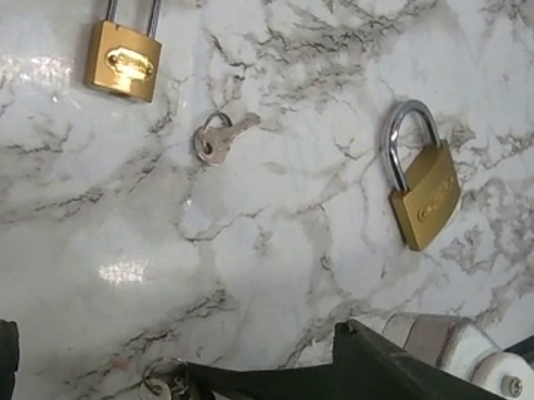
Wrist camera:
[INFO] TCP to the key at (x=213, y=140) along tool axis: 0.146 meters.
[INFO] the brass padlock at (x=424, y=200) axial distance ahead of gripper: 0.208 meters.
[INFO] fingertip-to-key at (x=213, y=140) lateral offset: Right by 0.014 meters.
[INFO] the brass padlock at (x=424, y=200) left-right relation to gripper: Right.
